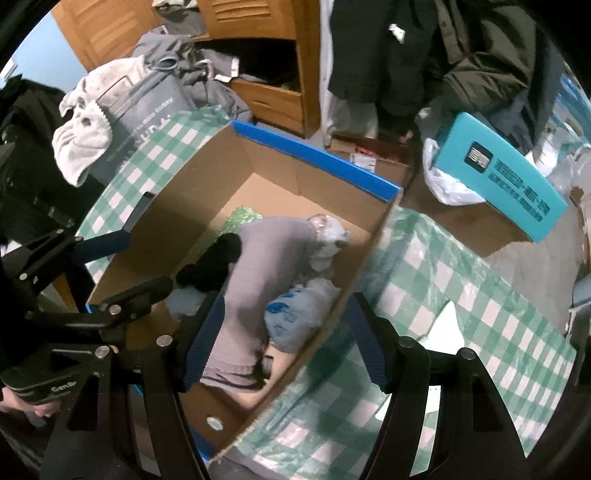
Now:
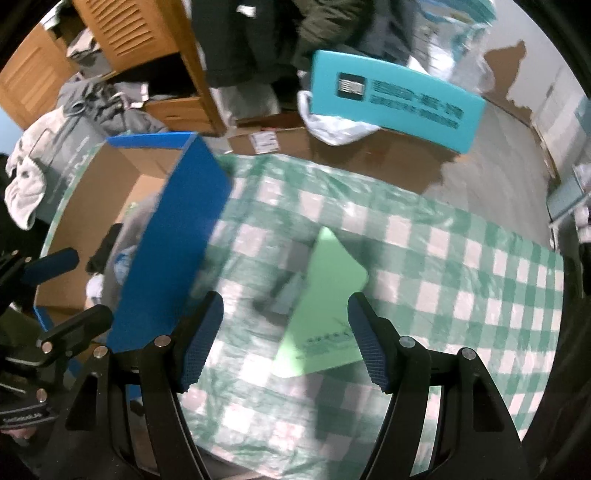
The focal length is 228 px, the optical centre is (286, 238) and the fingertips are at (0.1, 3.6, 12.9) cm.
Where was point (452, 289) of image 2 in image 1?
[506, 364]
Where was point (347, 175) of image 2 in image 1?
[473, 257]
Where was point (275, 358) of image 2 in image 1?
[381, 406]
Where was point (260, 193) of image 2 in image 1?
[408, 254]
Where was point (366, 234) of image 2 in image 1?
[472, 311]
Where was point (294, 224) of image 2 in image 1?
[429, 293]
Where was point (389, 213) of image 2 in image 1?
[490, 298]
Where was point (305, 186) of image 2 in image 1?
[442, 257]
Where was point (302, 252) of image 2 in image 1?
[427, 319]
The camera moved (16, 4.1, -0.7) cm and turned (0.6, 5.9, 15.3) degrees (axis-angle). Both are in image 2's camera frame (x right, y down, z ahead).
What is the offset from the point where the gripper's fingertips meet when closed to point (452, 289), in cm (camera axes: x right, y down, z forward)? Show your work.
Match in image 1: (506, 364)
Lens distortion: too large to triangulate
Depth ≈ 22.8 cm
Right of the camera ≈ 21.2 cm
Down from the camera ≈ 6.5 cm
From the fingertips = (right, down, depth) - fingertips = (21.2, 6.5, 22.8) - (0.1, 3.6, 12.9) = (21.1, 2.9, 9.9) cm
If I closed now, would that point be between the fingertips? no
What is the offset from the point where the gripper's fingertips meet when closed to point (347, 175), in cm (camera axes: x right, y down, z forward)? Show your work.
Match in image 1: (473, 257)
Lens distortion: too large to triangulate
Depth ≈ 27.5 cm
Right of the camera ≈ 7.7 cm
Down from the camera ≈ -8.0 cm
From the fingertips = (right, down, depth) - fingertips = (7.7, -8.0, 27.5) - (0.1, 3.6, 12.9) = (7.6, -11.6, 14.6) cm
If I closed now, would that point be between the fingertips? no
